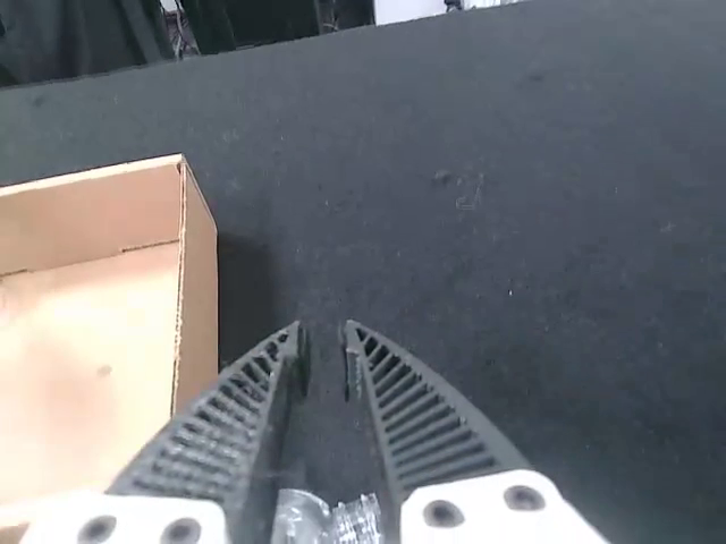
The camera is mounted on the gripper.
### Depth estimate for the spot at x=509, y=119, please.
11.9 in

### dist the spot at x=525, y=50 to the spot at x=218, y=195?
8.8 in

### Which is at less depth: the spot at x=590, y=513 or the spot at x=218, y=195?
the spot at x=590, y=513

### Tell me if the spot at x=525, y=50 is beyond 30 in from the camera.
no

### How far is the spot at x=669, y=84 beyond the spot at x=717, y=173 as seen from the camera?
1.9 in

### Give me the range from the camera to the spot at x=337, y=415.
8.2 in

